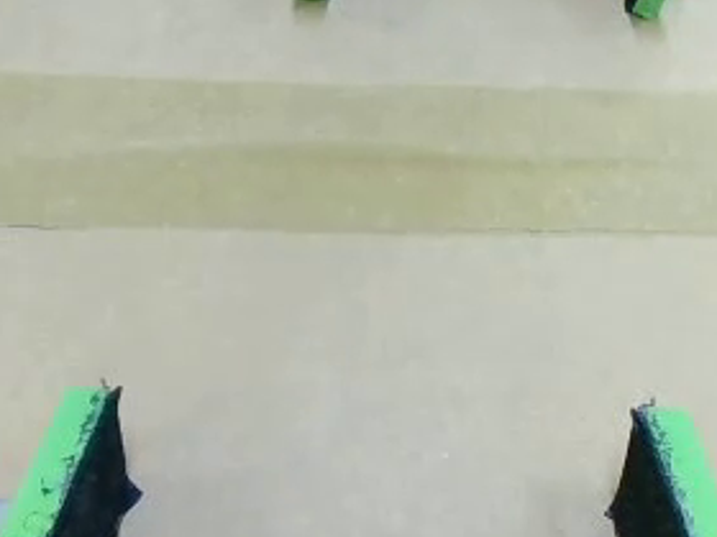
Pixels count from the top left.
1. How far does the camera sit from the box near (277,308) in inches?
6.8
2. The surface at (441,377) is how far from the camera in inches?
6.5
3. Depth reading at the surface at (285,492) in inches?
5.9
4. what depth is the surface at (684,305) at
In inches, please.
6.9
